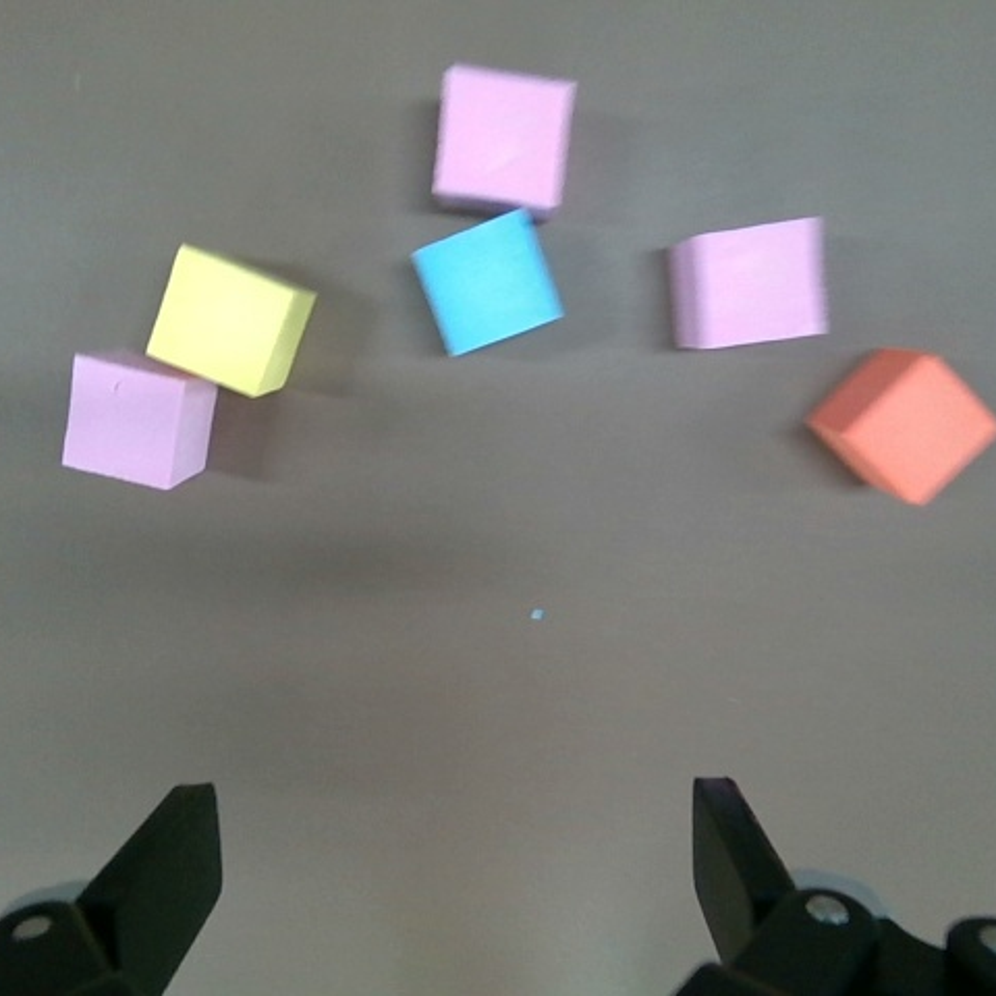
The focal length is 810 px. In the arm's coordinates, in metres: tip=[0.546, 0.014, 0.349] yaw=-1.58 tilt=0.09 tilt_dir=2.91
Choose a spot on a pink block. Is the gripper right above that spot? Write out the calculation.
Pink block: at (142, 416)
Where the gripper would land: (497, 485)
Gap right in the image ≈ -0.191 m
Gap up in the image ≈ 0.051 m
Image right, in the arm's axes = (cos(yaw), sin(yaw)) = (cos(-1.58), sin(-1.58)) = (-0.009, -1.000)
Image up, in the arm's axes = (-sin(yaw), cos(yaw)) = (1.000, -0.009)
Move = gap right · image right + gap up · image up = -0.191 · (-0.009, -1.000) + 0.051 · (1.000, -0.009) = (0.053, 0.191) m
Target = tip + move = (0.546, 0.014) + (0.053, 0.191) = (0.599, 0.205) m
Length of the move = √(0.053² + 0.191²) = 0.198 m
Lined up (within 0.02 m)? 0.198 ≥ 0.02, so no
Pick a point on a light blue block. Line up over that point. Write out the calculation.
Light blue block: at (488, 285)
Where the gripper would land: (497, 485)
Gap right in the image ≈ -0.002 m
Gap up in the image ≈ 0.118 m
Image right, in the arm's axes = (cos(yaw), sin(yaw)) = (cos(-1.58), sin(-1.58)) = (-0.009, -1.000)
Image up, in the arm's axes = (-sin(yaw), cos(yaw)) = (1.000, -0.009)
Move = gap right · image right + gap up · image up = -0.002 · (-0.009, -1.000) + 0.118 · (1.000, -0.009) = (0.118, 0.001) m
Target = tip + move = (0.546, 0.014) + (0.118, 0.001) = (0.664, 0.015) m
Length of the move = √(0.118² + 0.001²) = 0.118 m
Lined up to begin with (within 0.02 m)? 0.118 ≥ 0.02, so no
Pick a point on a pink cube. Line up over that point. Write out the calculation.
Pink cube: at (501, 154)
Where the gripper would land: (497, 485)
Gap right in the image ≈ 0.005 m
Gap up in the image ≈ 0.182 m
Image right, in the arm's axes = (cos(yaw), sin(yaw)) = (cos(-1.58), sin(-1.58)) = (-0.009, -1.000)
Image up, in the arm's axes = (-sin(yaw), cos(yaw)) = (1.000, -0.009)
Move = gap right · image right + gap up · image up = 0.005 · (-0.009, -1.000) + 0.182 · (1.000, -0.009) = (0.182, -0.007) m
Target = tip + move = (0.546, 0.014) + (0.182, -0.007) = (0.728, 0.007) m
Length of the move = √(0.182² + (-0.007)²) = 0.182 m
Lined up to begin with (within 0.02 m)? 0.182 ≥ 0.02, so no
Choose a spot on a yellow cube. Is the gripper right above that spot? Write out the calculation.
Yellow cube: at (229, 326)
Where the gripper would land: (497, 485)
Gap right in the image ≈ -0.139 m
Gap up in the image ≈ 0.099 m
Image right, in the arm's axes = (cos(yaw), sin(yaw)) = (cos(-1.58), sin(-1.58)) = (-0.009, -1.000)
Image up, in the arm's axes = (-sin(yaw), cos(yaw)) = (1.000, -0.009)
Move = gap right · image right + gap up · image up = -0.139 · (-0.009, -1.000) + 0.099 · (1.000, -0.009) = (0.100, 0.138) m
Target = tip + move = (0.546, 0.014) + (0.100, 0.138) = (0.646, 0.152) m
Length of the move = √(0.100² + 0.138²) = 0.170 m
Lined up (within 0.02 m)? 0.170 ≥ 0.02, so no
